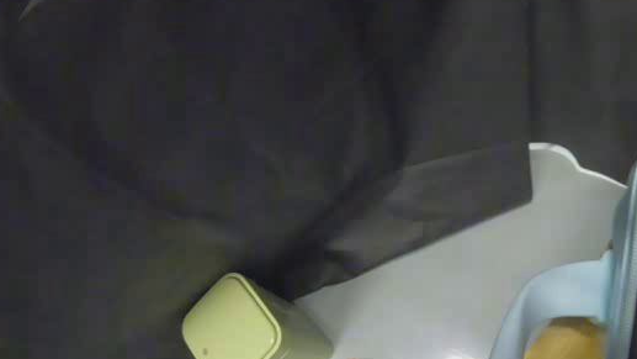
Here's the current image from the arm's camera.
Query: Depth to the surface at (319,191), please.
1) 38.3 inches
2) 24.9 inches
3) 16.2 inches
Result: 2)
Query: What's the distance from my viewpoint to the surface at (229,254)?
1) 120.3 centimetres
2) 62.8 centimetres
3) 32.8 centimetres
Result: 2)
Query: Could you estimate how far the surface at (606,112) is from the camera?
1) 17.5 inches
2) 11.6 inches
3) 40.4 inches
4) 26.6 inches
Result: 4)
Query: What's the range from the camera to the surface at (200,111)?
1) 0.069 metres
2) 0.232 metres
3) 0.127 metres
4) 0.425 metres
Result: 4)
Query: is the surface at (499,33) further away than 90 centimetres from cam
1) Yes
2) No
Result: 2)
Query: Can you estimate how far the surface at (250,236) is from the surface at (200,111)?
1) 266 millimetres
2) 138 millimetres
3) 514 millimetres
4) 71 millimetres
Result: 1)
